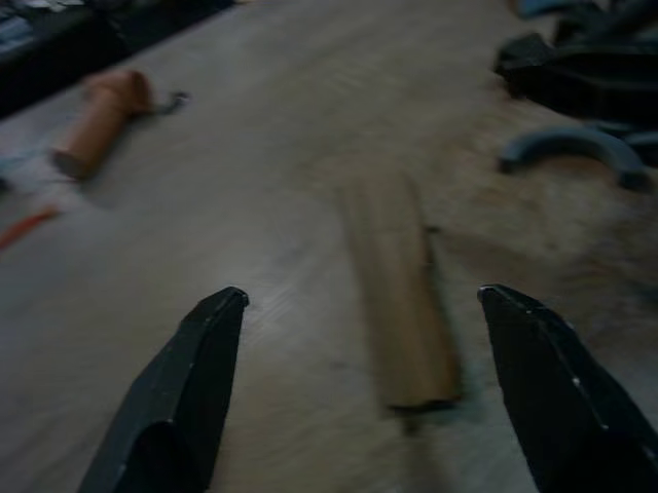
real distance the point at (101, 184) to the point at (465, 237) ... 0.271m.
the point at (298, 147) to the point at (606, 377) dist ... 0.254m.
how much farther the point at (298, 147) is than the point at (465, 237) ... 0.090m.
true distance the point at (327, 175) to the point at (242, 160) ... 0.072m.
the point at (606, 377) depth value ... 0.071m.
